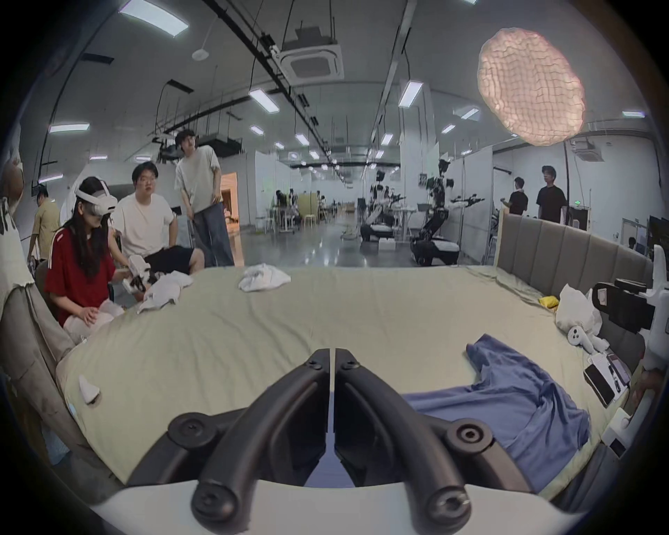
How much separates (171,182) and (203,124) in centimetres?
227.6

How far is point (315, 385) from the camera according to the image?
0.08 meters

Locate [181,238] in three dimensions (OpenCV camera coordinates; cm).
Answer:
(-197.7, -38.9, 201.5)

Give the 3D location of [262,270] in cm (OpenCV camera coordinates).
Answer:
(-32.9, 1.0, 86.0)

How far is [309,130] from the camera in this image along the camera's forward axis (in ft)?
19.08

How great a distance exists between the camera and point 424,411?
0.28m

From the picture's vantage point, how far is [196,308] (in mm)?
623

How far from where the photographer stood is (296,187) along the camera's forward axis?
22.511 ft

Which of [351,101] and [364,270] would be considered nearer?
[364,270]

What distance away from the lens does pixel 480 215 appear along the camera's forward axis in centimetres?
237.9

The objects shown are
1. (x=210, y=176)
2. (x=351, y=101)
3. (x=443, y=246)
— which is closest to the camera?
(x=210, y=176)

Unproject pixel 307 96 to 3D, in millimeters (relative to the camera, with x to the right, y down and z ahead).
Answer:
(-908, -5663, 4841)

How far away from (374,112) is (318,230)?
4623mm

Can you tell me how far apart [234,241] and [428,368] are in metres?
5.45

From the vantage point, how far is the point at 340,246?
3798mm

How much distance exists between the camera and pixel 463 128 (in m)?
4.85

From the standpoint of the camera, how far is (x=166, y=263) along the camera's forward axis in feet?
3.81

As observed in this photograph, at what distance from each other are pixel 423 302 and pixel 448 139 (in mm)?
7252

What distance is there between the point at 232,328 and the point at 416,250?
257.8cm

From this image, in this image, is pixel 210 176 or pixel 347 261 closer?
pixel 210 176

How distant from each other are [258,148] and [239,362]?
8011mm

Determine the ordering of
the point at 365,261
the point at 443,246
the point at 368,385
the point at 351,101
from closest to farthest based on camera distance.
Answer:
the point at 368,385, the point at 443,246, the point at 365,261, the point at 351,101

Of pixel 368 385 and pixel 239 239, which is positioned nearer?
pixel 368 385
